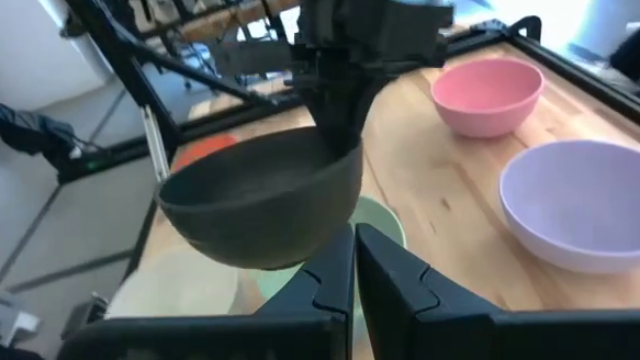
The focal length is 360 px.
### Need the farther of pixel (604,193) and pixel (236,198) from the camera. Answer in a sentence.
That would be pixel (604,193).

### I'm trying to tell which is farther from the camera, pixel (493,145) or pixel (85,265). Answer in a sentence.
It would be pixel (85,265).

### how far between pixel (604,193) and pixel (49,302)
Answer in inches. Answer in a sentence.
I get 84.1 in.

